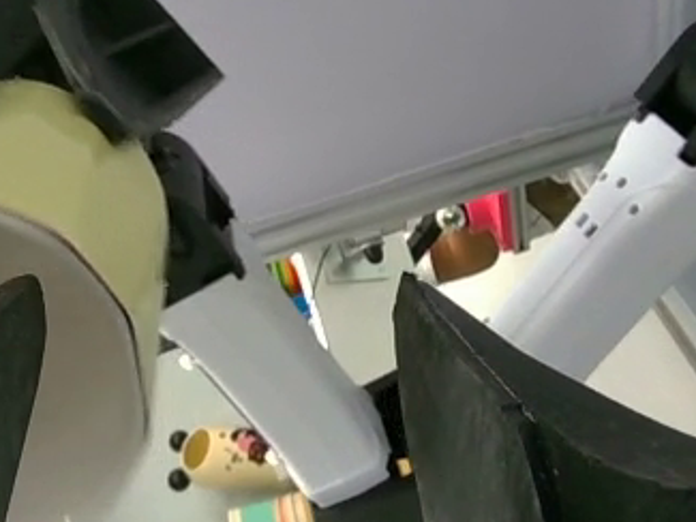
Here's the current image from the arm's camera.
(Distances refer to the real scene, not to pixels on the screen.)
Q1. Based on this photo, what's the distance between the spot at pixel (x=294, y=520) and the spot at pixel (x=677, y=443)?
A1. Close to 276cm.

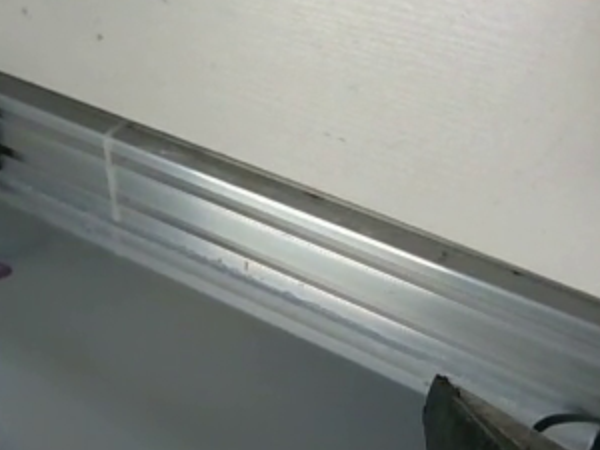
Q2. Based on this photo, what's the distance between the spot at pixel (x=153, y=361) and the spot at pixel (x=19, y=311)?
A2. Close to 15cm.

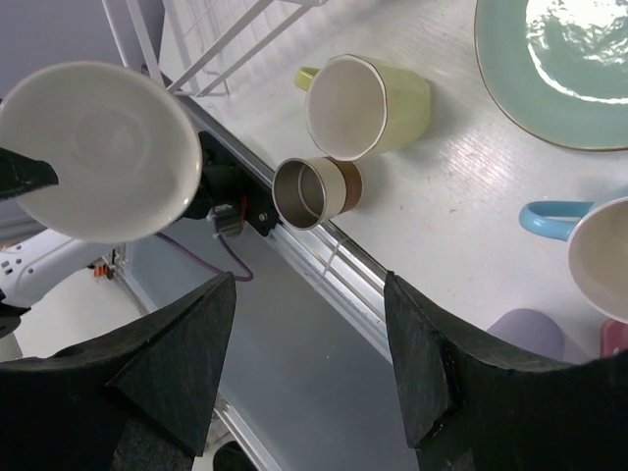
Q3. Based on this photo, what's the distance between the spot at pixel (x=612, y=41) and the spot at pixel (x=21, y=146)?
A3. Close to 40cm.

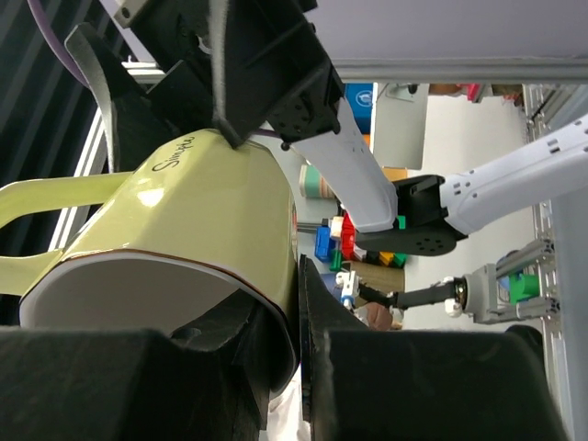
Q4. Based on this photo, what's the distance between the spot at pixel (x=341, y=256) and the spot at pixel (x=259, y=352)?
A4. Close to 240cm.

